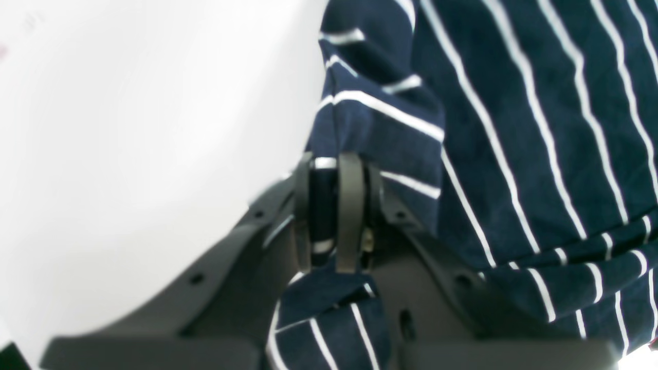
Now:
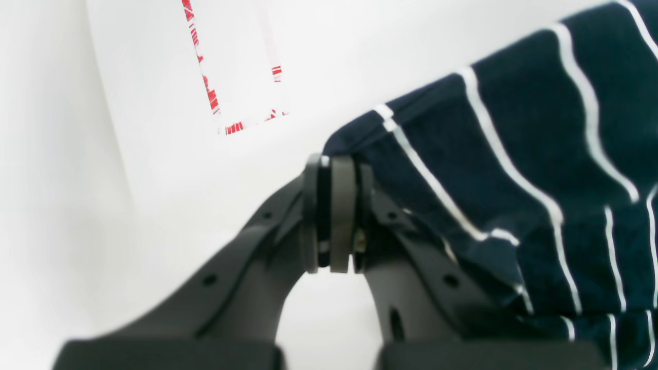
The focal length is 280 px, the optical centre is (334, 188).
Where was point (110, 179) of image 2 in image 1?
out of view
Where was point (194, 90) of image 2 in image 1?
out of view
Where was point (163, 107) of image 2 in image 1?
out of view
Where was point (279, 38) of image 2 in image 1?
out of view
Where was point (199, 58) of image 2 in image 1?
out of view
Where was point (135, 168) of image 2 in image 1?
out of view
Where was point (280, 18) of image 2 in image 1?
out of view
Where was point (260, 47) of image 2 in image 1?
out of view
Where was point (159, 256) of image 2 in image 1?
out of view
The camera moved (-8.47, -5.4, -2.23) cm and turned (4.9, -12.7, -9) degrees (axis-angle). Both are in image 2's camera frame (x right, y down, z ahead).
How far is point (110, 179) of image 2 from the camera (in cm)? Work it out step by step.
Match in image 1: out of view, so can't triangulate
Estimated depth ≈ 33.9 cm
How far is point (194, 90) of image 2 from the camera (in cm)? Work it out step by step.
Match in image 1: out of view, so can't triangulate
Estimated depth ≈ 28.3 cm
